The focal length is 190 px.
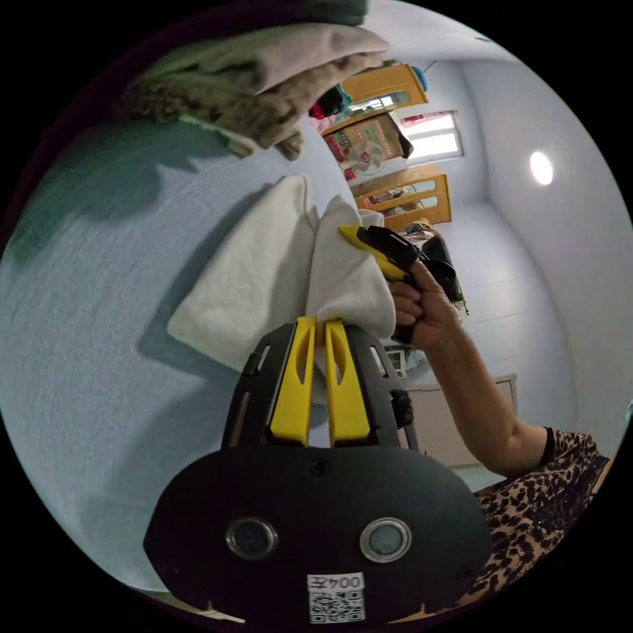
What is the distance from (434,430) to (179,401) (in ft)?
8.71

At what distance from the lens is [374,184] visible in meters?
2.49

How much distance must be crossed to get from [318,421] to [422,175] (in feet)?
10.98

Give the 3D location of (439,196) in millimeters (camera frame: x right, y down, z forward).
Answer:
(1912, -1983, 2137)

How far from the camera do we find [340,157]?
1.79 meters

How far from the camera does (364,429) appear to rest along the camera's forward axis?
6.1cm

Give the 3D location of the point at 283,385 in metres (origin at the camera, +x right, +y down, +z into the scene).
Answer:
(-0.015, 0.027, 0.077)

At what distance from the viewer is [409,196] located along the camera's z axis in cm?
241.7

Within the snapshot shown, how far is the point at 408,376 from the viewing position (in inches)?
87.42

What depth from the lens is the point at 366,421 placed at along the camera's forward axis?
0.06m

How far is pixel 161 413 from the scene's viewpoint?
105 mm

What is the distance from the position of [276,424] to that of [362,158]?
2.54 meters

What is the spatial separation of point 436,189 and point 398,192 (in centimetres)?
71.5

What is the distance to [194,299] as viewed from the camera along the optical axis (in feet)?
0.46

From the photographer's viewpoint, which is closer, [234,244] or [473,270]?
[234,244]

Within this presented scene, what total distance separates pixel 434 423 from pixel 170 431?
2639 millimetres

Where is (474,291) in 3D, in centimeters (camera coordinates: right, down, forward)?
(219.2, -43.5, 202.7)

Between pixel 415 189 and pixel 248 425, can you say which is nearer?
pixel 248 425

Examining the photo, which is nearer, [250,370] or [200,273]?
[250,370]

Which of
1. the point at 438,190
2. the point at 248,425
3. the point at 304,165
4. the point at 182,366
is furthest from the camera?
the point at 438,190

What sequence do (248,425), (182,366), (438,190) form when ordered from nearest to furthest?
(248,425)
(182,366)
(438,190)

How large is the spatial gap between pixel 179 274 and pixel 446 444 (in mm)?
2779

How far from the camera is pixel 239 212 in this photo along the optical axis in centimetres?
20.4
